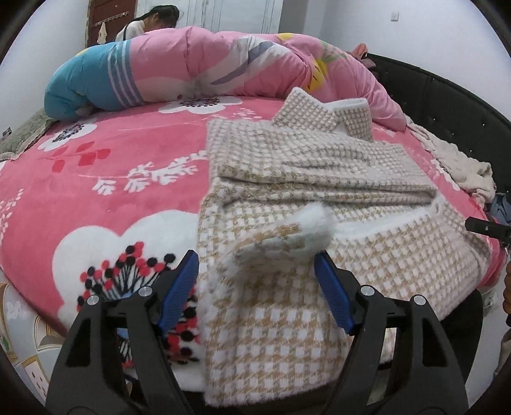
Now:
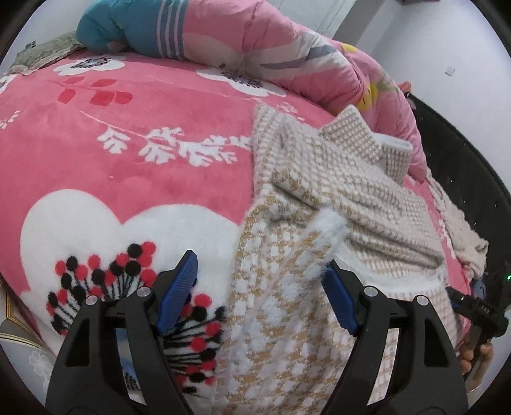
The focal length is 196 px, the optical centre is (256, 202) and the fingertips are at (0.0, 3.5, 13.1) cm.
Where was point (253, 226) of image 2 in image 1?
[206, 209]
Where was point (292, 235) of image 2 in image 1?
[245, 209]
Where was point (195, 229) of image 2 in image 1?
[171, 225]
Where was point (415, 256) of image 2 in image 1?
[393, 196]
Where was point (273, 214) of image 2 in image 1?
[223, 198]
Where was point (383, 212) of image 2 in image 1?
[343, 168]
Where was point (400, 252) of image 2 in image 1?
[370, 197]
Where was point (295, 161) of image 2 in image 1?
[234, 153]
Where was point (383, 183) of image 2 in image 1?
[337, 142]
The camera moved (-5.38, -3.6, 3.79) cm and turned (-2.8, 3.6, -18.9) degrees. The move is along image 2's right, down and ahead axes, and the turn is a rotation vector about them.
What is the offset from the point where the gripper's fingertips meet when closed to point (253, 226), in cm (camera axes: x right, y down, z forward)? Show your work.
Same point in image 1: (206, 209)
Lens distortion: small
Corrected for the turn = (206, 209) rotated by (2.8, -3.6, 18.9) degrees = (195, 181)
Parallax in x = 195 − 253 = -58 px
Pixels from centre = 195 − 256 = -61 px
Depth = (focal length × move right − pixels from centre × move ahead) ÷ parallax = (196 × (-5.38) − (-61) × 3.79) ÷ (-58) = (-1054.48 − (-231.19)) ÷ (-58) = -823.29 ÷ (-58) = 14.2 cm
Right of the camera = (x − centre x) × depth ÷ focal length = (253 − 256) × 14.2 ÷ 196 = -0.2 cm
Down from the camera = (y − centre y) × depth ÷ focal length = (226 − 202) × 14.2 ÷ 196 = 1.7 cm
Offset = (right, down, depth) − fingertips = (-0.2, 1.7, 14.2) − (0.0, 3.5, 13.1) = (-0.2, -1.8, 1.1) cm
Between the fingers? maybe
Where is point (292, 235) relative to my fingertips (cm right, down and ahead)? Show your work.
Same point in image 1: (245, 209)
Lens distortion: small
Corrected for the turn = (245, 209) rotated by (2.8, -3.6, 18.9) degrees = (233, 194)
Parallax in x = 233 − 292 = -59 px
Pixels from centre = 233 − 256 = -23 px
Depth = (focal length × move right − pixels from centre × move ahead) ÷ parallax = (196 × (-5.38) − (-23) × 3.79) ÷ (-59) = (-1054.48 − (-87.17)) ÷ (-59) = -967.31 ÷ (-59) = 16.4 cm
Right of the camera = (x − centre x) × depth ÷ focal length = (292 − 256) × 16.4 ÷ 196 = 3.0 cm
Down from the camera = (y − centre y) × depth ÷ focal length = (235 − 202) × 16.4 ÷ 196 = 2.8 cm
Offset = (right, down, depth) − fingertips = (3.0, 2.8, 16.4) − (0.0, 3.5, 13.1) = (3.0, -0.7, 3.3) cm
Between the fingers? no
